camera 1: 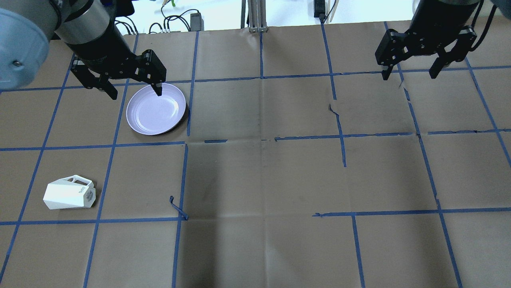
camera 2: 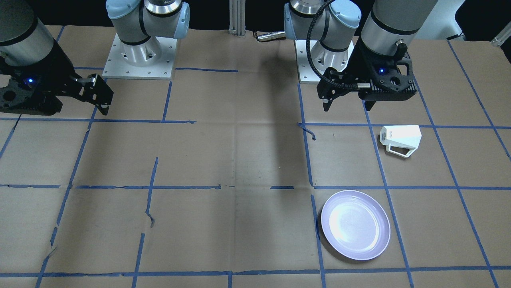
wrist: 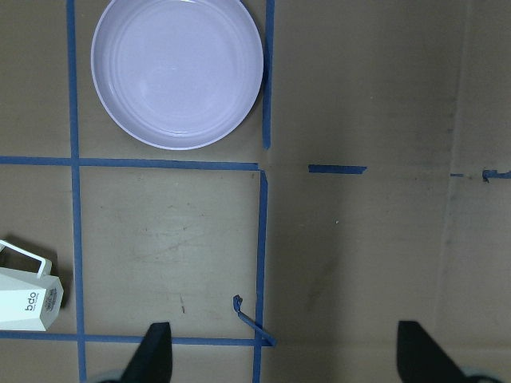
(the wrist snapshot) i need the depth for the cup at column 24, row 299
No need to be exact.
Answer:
17 in
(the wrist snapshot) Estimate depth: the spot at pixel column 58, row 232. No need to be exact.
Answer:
19 in
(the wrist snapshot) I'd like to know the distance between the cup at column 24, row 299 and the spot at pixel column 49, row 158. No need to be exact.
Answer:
7 in
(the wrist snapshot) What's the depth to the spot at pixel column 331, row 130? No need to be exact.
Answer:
18 in
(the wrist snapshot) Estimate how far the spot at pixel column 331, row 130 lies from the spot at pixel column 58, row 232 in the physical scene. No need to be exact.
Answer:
15 in
